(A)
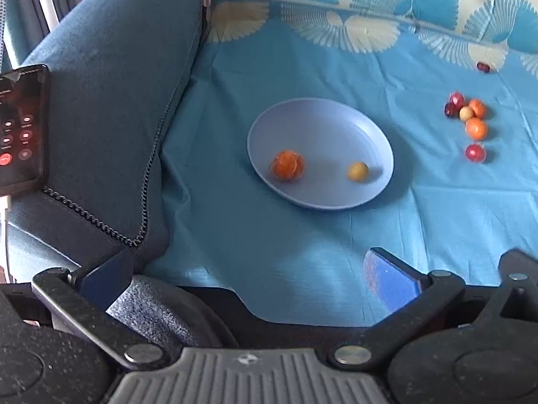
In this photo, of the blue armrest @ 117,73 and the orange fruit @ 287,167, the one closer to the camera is the blue armrest.
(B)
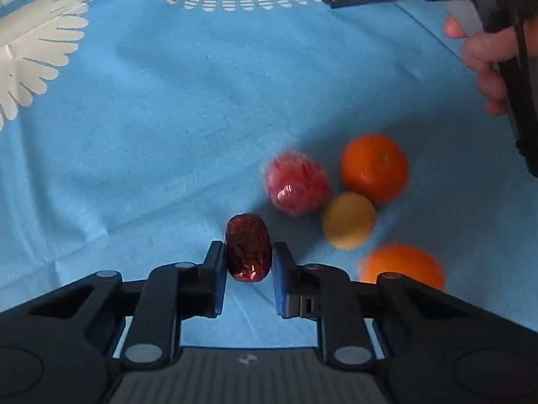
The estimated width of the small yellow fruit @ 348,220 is 0.028 meters.
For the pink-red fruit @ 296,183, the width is 0.030 meters.
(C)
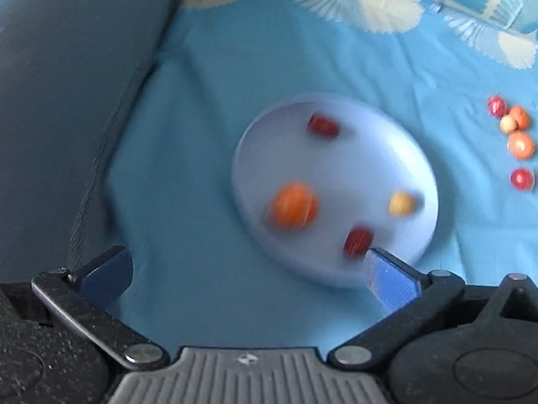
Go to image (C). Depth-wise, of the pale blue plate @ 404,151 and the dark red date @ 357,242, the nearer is the dark red date.
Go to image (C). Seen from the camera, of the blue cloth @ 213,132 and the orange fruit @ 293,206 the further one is the blue cloth.
